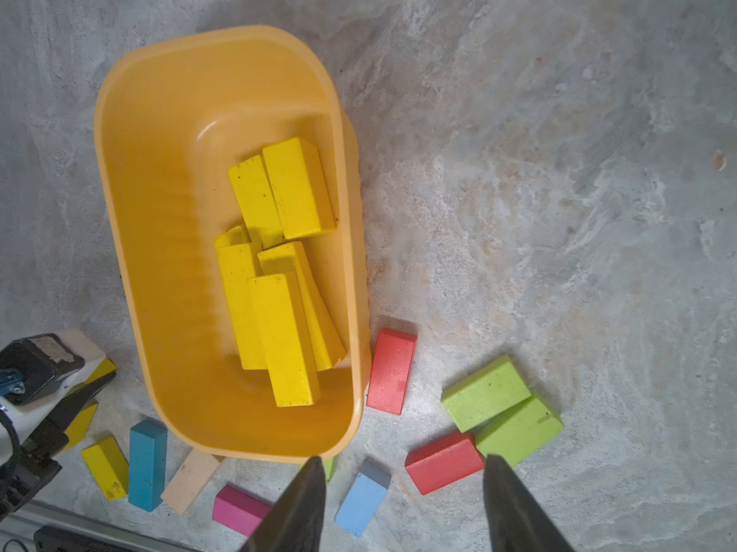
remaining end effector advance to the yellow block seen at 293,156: 15.6 cm
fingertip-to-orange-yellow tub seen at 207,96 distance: 25.3 cm
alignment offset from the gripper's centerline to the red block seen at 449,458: 3.3 cm to the right / 13.6 cm down
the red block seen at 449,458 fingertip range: 17.3 cm
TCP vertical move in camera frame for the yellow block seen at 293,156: up
